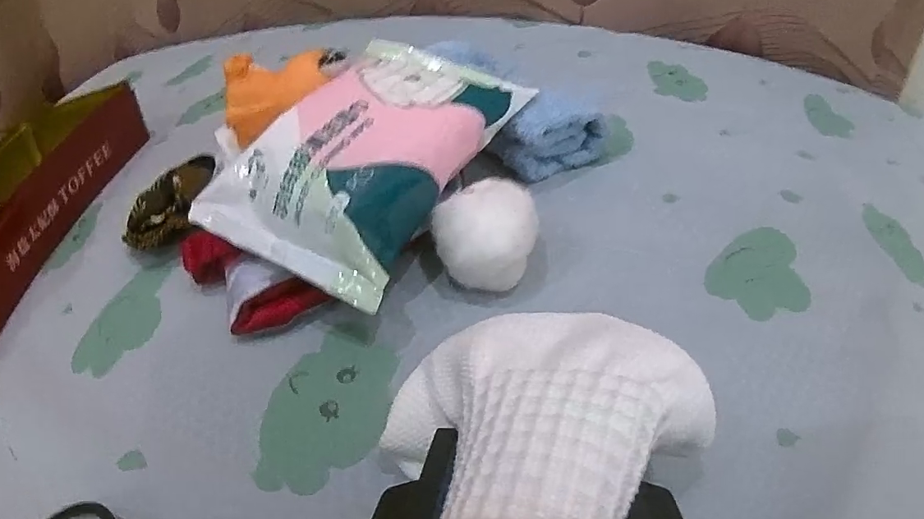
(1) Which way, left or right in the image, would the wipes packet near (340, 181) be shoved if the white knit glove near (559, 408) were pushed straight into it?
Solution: left
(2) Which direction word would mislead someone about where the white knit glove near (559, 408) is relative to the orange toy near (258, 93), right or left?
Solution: left
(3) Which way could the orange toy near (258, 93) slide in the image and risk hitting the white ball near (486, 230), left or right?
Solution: right
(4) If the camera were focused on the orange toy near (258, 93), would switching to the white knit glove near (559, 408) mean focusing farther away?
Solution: no
